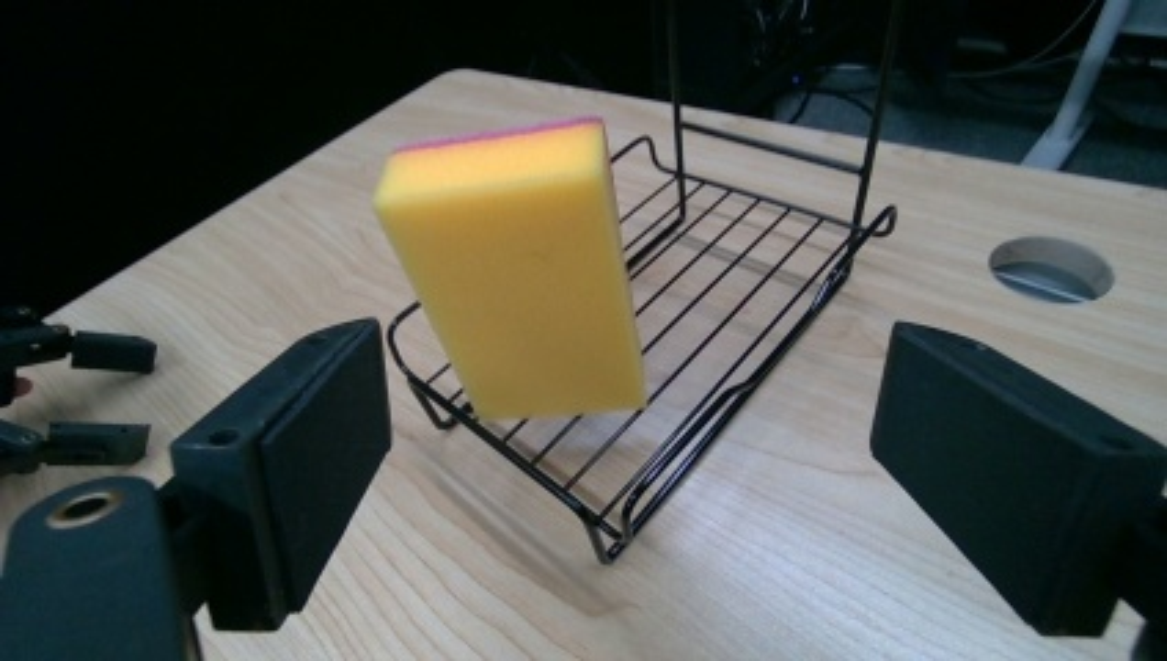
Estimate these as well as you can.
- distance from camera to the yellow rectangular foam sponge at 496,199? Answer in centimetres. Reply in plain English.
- The yellow rectangular foam sponge at 496,199 has a depth from the camera of 16.9 centimetres.
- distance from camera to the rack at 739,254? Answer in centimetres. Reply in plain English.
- The rack at 739,254 has a depth from the camera of 34.0 centimetres.
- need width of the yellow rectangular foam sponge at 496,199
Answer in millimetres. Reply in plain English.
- For the yellow rectangular foam sponge at 496,199, the width is 67 millimetres.
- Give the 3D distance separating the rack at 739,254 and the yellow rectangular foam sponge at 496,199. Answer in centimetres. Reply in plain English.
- The rack at 739,254 and the yellow rectangular foam sponge at 496,199 are 20.6 centimetres apart.
